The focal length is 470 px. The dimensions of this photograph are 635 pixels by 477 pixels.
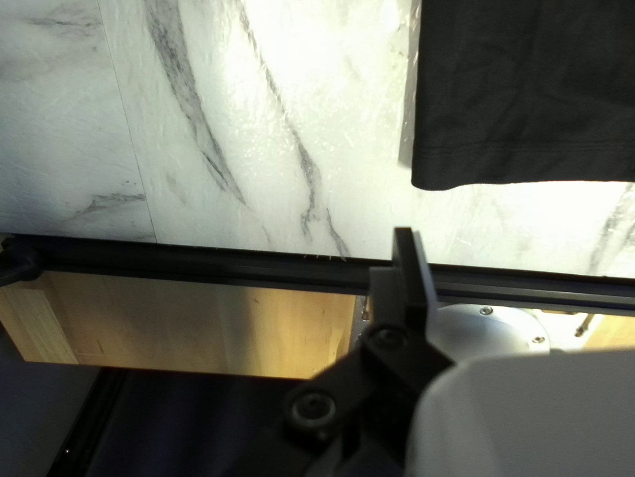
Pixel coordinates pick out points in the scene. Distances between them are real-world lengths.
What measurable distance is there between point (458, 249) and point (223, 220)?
6.06 inches

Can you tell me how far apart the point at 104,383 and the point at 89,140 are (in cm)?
48.6

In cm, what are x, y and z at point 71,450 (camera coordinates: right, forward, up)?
(-29.4, 59.5, -25.4)

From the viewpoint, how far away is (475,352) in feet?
1.063

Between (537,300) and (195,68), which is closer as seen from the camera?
(195,68)

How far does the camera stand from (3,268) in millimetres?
316

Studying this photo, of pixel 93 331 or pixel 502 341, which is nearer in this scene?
pixel 502 341

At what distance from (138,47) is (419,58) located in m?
0.137

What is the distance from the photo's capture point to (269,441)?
94 millimetres

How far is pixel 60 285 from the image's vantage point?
0.377 meters

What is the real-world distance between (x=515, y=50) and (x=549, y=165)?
0.226 ft

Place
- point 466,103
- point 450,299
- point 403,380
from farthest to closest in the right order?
point 450,299
point 466,103
point 403,380

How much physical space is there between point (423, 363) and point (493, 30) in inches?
7.16

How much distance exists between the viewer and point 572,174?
263 mm

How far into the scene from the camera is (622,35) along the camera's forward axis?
216mm

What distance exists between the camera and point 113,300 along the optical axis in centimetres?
38.5

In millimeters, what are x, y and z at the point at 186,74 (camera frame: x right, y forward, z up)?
(-66, 253, 83)

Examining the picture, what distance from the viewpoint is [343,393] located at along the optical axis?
0.100 m

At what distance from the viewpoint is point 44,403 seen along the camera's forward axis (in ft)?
1.776

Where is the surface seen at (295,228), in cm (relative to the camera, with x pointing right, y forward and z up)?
(-1.4, 31.3, 0.6)

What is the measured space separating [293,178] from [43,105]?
0.137 m

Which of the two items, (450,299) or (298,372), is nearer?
(450,299)

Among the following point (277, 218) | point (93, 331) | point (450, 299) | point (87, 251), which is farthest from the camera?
point (93, 331)
